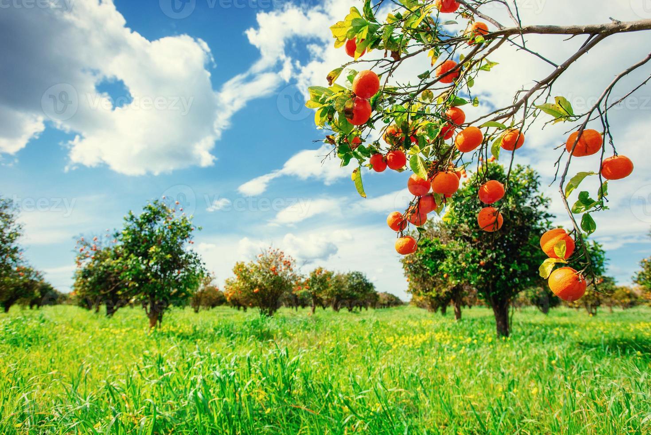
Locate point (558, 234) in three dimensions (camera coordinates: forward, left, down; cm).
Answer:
(116, -89, 7)

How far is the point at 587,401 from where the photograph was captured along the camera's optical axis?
3188 mm

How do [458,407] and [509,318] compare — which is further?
[509,318]

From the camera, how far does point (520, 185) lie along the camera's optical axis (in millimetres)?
7980

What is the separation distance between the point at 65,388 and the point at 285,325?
21.9 feet

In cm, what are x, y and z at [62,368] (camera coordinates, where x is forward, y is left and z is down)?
(464, 403, 230)

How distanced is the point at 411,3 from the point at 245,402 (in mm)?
3388

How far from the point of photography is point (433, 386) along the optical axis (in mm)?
3854

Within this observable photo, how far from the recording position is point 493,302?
8.66 meters

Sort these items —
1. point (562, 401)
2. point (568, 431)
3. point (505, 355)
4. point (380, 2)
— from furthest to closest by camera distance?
point (505, 355)
point (562, 401)
point (568, 431)
point (380, 2)

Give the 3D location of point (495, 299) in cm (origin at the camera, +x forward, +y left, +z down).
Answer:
(875, -491, 236)

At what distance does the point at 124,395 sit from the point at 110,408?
1.27ft

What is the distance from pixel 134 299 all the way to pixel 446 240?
9.83m

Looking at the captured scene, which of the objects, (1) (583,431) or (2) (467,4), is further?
(1) (583,431)

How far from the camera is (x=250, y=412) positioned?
9.11 ft

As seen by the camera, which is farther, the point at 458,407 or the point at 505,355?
the point at 505,355

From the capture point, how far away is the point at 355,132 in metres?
1.40

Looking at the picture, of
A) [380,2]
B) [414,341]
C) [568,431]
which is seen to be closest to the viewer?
[380,2]

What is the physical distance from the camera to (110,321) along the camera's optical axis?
10.9m

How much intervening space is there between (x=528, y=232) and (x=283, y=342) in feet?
22.6

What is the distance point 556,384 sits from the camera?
3.69 metres

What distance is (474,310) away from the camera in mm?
36094

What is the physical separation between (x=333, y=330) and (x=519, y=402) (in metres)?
6.10
